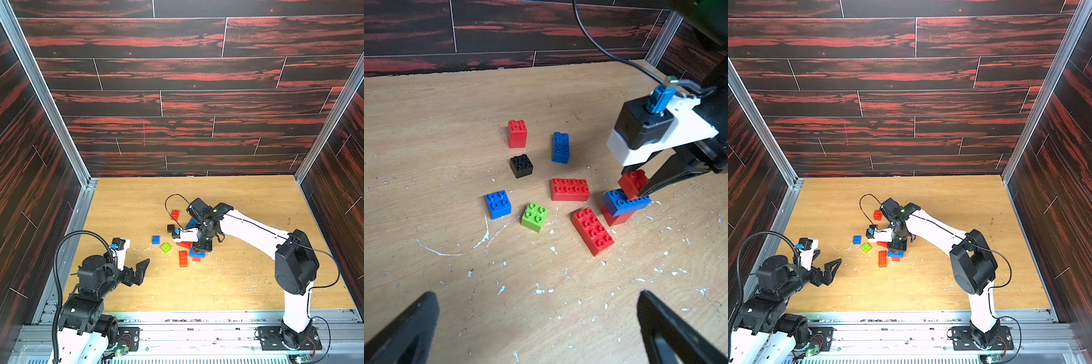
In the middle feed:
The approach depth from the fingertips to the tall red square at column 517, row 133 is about 31.7 centimetres.
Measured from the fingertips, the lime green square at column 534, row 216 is 21.2 centimetres away.
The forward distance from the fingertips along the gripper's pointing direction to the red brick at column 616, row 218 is 20.1 centimetres.
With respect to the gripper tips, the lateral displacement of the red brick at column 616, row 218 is 13.3 centimetres right.
